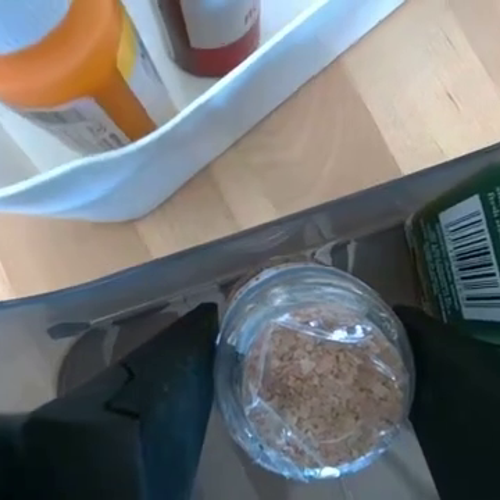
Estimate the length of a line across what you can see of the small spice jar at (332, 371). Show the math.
True span ≈ 3.7 cm
Edge pixels: (215, 371), (413, 371)
Span in pixels = 413 - 215 = 198 px
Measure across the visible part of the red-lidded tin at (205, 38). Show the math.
True span ≈ 2.9 cm
Edge pixels: (170, 38), (259, 38)
Span in pixels = 259 - 170 = 89 px
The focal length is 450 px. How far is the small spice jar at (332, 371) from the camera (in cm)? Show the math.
Distance = focal length × true span / span in pixels = 450 × 3.7 / 198 = 8.4 cm
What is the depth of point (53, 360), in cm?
15.2
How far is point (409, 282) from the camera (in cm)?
15.3
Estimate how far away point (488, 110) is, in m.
0.161
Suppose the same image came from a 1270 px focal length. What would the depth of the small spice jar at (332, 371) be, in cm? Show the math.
Distance = focal length × true span / span in pixels = 1270 × 3.7 / 198 = 23.7 cm
